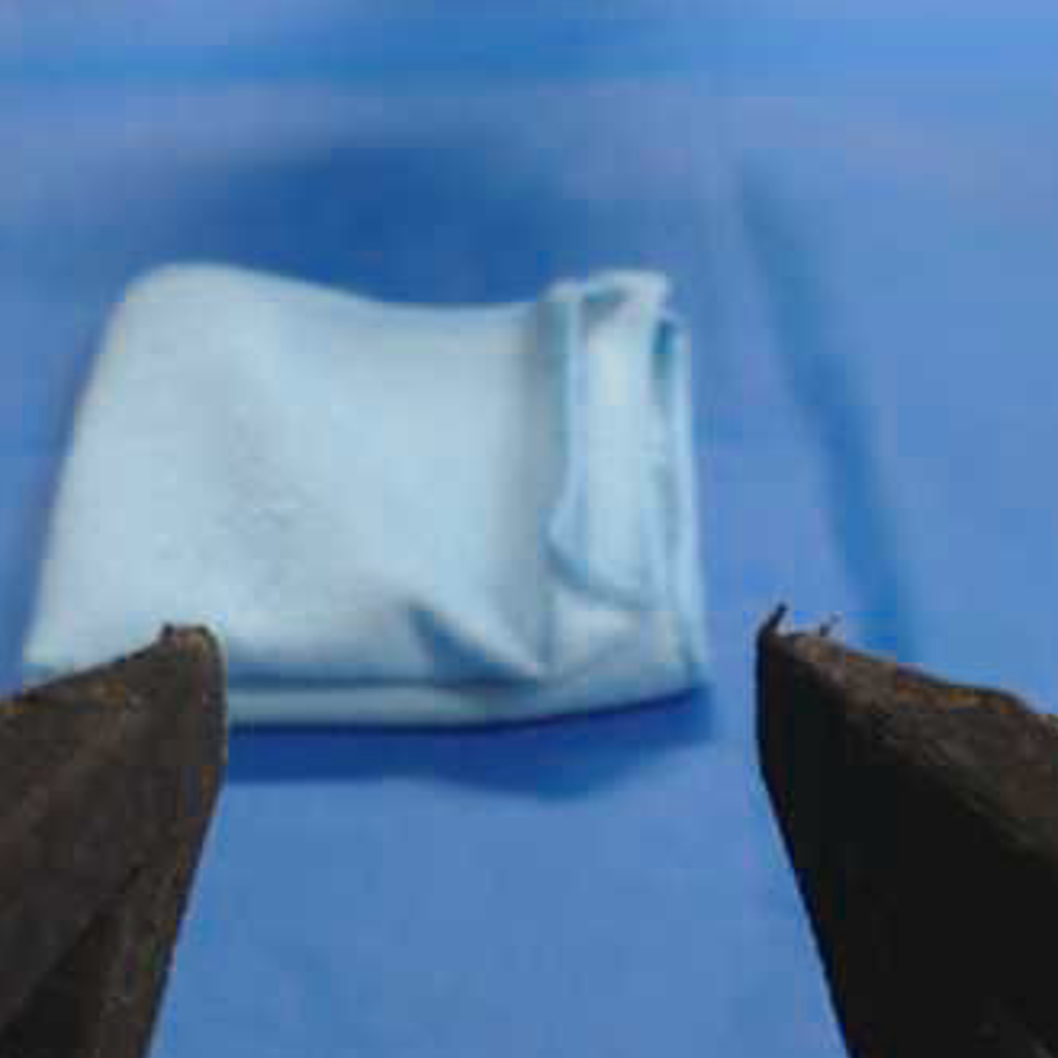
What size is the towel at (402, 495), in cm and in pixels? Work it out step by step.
Real size ≈ 14.4 cm
Edge pixels: (59, 495), (693, 495)
Size in the image = 693 - 59 = 634 px
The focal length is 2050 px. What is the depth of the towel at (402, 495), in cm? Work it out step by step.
Distance from the camera = focal length * real size / size in the image = 2050 * 14.4 / 634 = 46.6 cm
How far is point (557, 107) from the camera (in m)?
0.625
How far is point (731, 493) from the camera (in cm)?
48.9
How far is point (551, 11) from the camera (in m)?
0.670
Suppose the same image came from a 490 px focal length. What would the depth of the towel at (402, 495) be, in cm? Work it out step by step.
Distance from the camera = focal length * real size / size in the image = 490 * 14.4 / 634 = 11.1 cm
